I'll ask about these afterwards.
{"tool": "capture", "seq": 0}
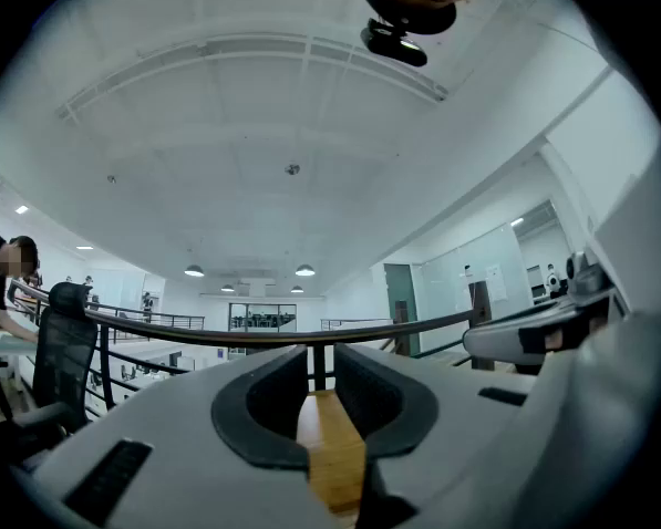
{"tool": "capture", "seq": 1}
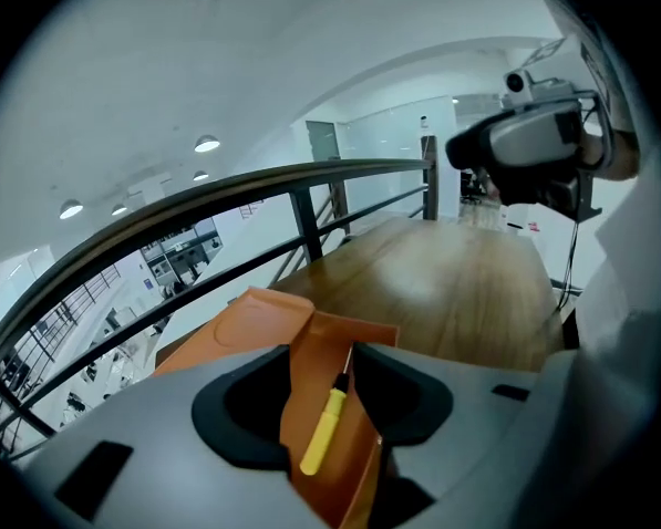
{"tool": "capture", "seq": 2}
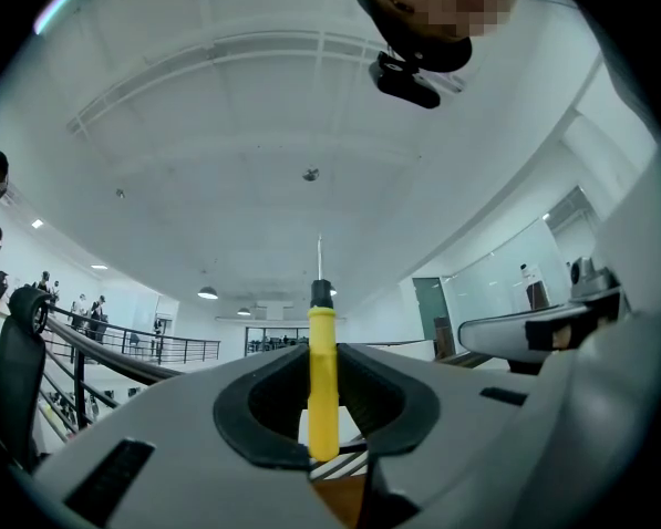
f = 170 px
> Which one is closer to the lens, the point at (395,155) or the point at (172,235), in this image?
the point at (395,155)
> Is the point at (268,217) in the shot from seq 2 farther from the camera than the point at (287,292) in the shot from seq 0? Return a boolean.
false
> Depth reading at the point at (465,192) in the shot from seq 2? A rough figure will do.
about 1.6 meters
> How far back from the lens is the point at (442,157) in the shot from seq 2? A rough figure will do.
about 1.9 meters
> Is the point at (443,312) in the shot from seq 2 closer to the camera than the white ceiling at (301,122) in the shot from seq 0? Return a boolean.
false
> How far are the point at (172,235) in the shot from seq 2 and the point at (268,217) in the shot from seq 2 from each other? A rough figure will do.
about 2.3 meters
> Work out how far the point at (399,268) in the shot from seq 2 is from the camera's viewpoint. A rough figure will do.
about 3.0 meters
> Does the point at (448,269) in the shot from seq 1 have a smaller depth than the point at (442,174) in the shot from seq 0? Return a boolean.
true
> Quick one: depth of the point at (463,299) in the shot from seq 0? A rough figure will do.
about 3.2 meters
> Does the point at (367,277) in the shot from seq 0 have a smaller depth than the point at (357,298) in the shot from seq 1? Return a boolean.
false
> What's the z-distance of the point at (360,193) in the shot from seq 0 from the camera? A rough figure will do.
about 3.2 meters
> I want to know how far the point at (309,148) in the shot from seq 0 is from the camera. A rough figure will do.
about 2.2 meters
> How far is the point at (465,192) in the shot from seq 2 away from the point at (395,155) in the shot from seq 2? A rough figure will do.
about 1.2 meters
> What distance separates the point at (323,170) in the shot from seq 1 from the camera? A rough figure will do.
about 0.5 meters
